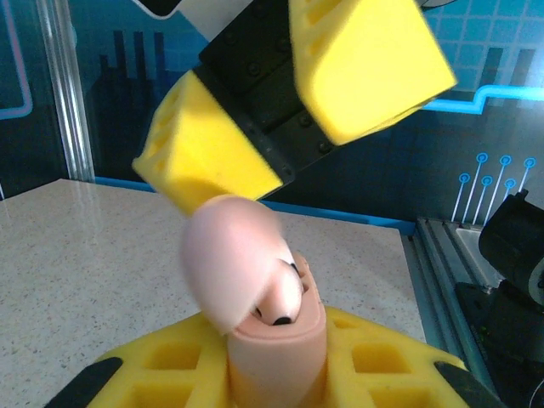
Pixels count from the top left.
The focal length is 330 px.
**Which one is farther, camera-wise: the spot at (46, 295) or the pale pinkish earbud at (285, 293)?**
The spot at (46, 295).

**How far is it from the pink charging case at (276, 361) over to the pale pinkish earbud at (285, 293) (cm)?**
1.2 centimeters.

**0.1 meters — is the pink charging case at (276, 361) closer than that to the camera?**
Yes.

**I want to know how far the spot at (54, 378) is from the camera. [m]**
0.275 meters.

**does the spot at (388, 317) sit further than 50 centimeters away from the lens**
No.

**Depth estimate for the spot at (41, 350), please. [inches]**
11.8 inches.

